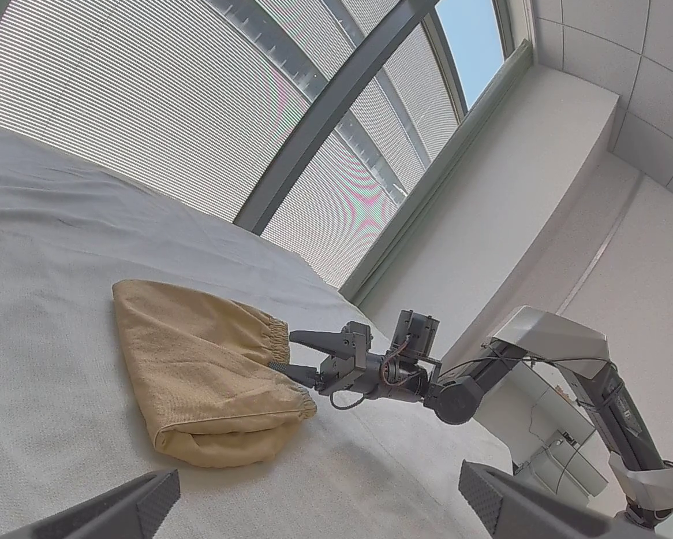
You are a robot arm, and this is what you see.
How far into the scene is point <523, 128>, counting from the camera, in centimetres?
207
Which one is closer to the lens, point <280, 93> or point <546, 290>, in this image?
point <280, 93>
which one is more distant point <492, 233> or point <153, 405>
point <492, 233>
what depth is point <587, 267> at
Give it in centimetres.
221
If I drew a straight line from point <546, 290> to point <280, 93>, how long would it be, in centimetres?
249
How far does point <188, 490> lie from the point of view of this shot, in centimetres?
18
